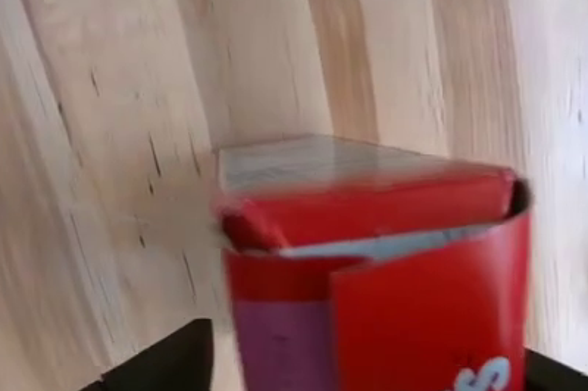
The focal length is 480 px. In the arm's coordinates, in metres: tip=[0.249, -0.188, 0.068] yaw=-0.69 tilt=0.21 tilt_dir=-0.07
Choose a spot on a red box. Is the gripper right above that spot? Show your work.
Red box: pixel (399, 374)
Spot straight below the gripper: (335, 335)
Offset right in the picture ≈ -0.003 m
Offset up in the picture ≈ 0.013 m, ignoring height (the point only appears below the landing spot because of the viewpoint)
Picture right, in the arm's axes = (cos(yaw), sin(yaw)) = (cos(-0.69), sin(-0.69)) = (0.771, -0.637)
Picture up, in the arm's axes = (-sin(yaw), cos(yaw)) = (0.637, 0.771)
Move = offset right × picture right + offset up × picture up = -0.003 × (0.771, -0.637) + 0.013 × (0.637, 0.771) = (0.006, 0.012) m
Target = tip + move = (0.249, -0.188) + (0.006, 0.012) = (0.255, -0.176) m
Distance to move = √(0.006² + 0.012²) = 0.013 m
Lined up (within 0.02 m)? 0.013 < 0.02, so yes
